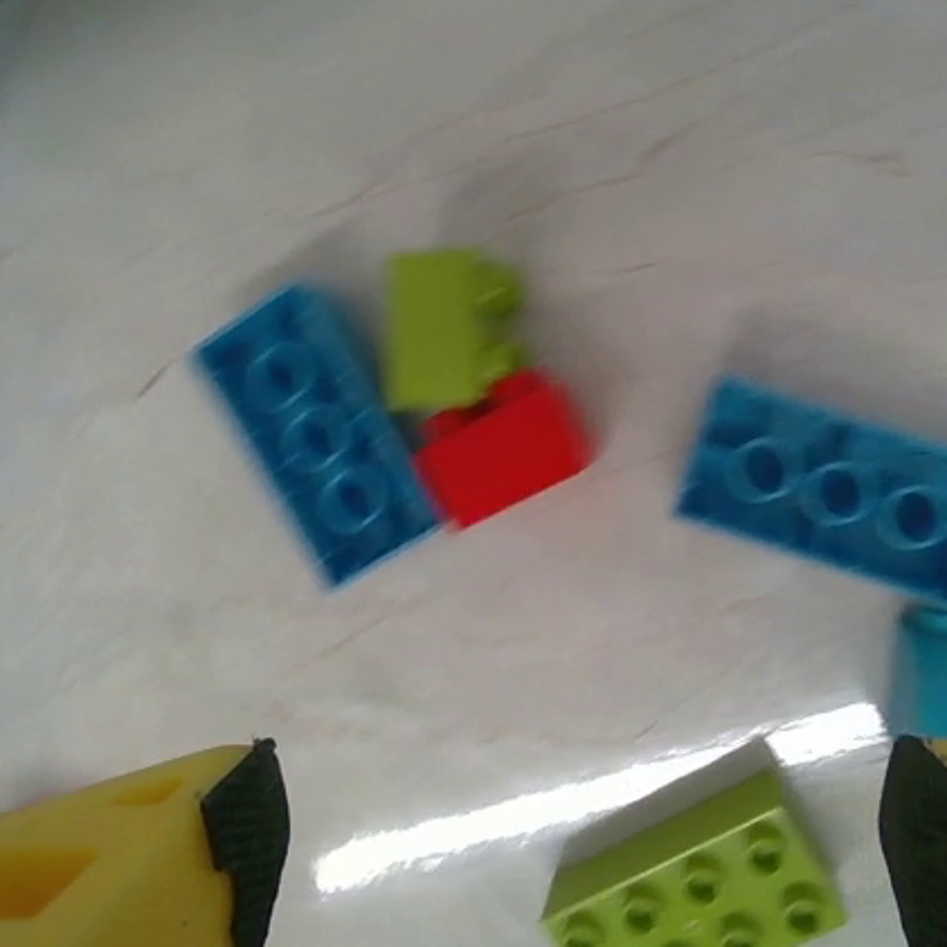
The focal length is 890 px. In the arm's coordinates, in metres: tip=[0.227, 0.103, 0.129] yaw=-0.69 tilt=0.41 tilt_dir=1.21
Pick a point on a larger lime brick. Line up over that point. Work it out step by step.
Larger lime brick: at (696, 891)
Where the gripper would land: (649, 566)
Gap right in the image ≈ 0.011 m
Gap up in the image ≈ -0.073 m
Image right, in the arm's axes = (cos(yaw), sin(yaw)) = (cos(-0.69), sin(-0.69)) = (0.771, -0.637)
Image up, in the arm's axes = (-sin(yaw), cos(yaw)) = (0.637, 0.771)
Move = gap right * image right + gap up * image up = 0.011 * (0.771, -0.637) + (-0.073) * (0.637, 0.771) = (-0.038, -0.063) m
New position = tip + move = (0.227, 0.103) + (-0.038, -0.063) = (0.189, 0.040) m
Distance to move = sqrt((-0.038)^2 + (-0.063)^2) = 0.074 m
Lined up to begin with (within 0.02 m)? 0.074 >= 0.02, so no
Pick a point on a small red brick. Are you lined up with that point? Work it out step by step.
Small red brick: at (504, 448)
Where the gripper would land: (649, 566)
Gap right in the image ≈ -0.028 m
Gap up in the image ≈ 0.030 m
Image right, in the arm's axes = (cos(yaw), sin(yaw)) = (cos(-0.69), sin(-0.69)) = (0.771, -0.637)
Image up, in the arm's axes = (-sin(yaw), cos(yaw)) = (0.637, 0.771)
Move = gap right * image right + gap up * image up = -0.028 * (0.771, -0.637) + 0.030 * (0.637, 0.771) = (-0.002, 0.041) m
New position = tip + move = (0.227, 0.103) + (-0.002, 0.041) = (0.225, 0.144) m
Distance to move = sqrt((-0.002)^2 + 0.041^2) = 0.041 m
Lined up (within 0.02 m)? 0.041 >= 0.02, so no
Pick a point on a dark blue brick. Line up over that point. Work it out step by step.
Dark blue brick: at (320, 460)
Where the gripper would land: (649, 566)
Gap right in the image ≈ -0.072 m
Gap up in the image ≈ 0.027 m
Image right, in the arm's axes = (cos(yaw), sin(yaw)) = (cos(-0.69), sin(-0.69)) = (0.771, -0.637)
Image up, in the arm's axes = (-sin(yaw), cos(yaw)) = (0.637, 0.771)
Move = gap right * image right + gap up * image up = -0.072 * (0.771, -0.637) + 0.027 * (0.637, 0.771) = (-0.038, 0.067) m
New position = tip + move = (0.227, 0.103) + (-0.038, 0.067) = (0.189, 0.170) m
Distance to move = sqrt((-0.038)^2 + 0.067^2) = 0.077 m
Lined up to begin with (within 0.02 m)? 0.077 >= 0.02, so no
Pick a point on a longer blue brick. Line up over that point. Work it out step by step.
Longer blue brick: at (844, 489)
Where the gripper would land: (649, 566)
Gap right in the image ≈ 0.042 m
Gap up in the image ≈ 0.020 m
Image right, in the arm's axes = (cos(yaw), sin(yaw)) = (cos(-0.69), sin(-0.69)) = (0.771, -0.637)
Image up, in the arm's axes = (-sin(yaw), cos(yaw)) = (0.637, 0.771)
Move = gap right * image right + gap up * image up = 0.042 * (0.771, -0.637) + 0.020 * (0.637, 0.771) = (0.045, -0.011) m
New position = tip + move = (0.227, 0.103) + (0.045, -0.011) = (0.272, 0.092) m
Distance to move = sqrt(0.045^2 + (-0.011)^2) = 0.046 m
Lined up to begin with (within 0.02 m)? 0.046 >= 0.02, so no
